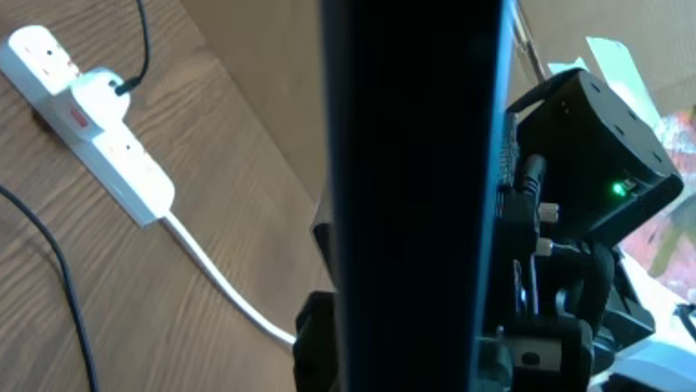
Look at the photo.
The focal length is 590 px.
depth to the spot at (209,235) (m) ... 0.72
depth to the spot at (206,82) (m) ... 0.86
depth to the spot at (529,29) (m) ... 0.87
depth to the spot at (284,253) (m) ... 0.87
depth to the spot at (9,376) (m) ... 0.43
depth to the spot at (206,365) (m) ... 0.62
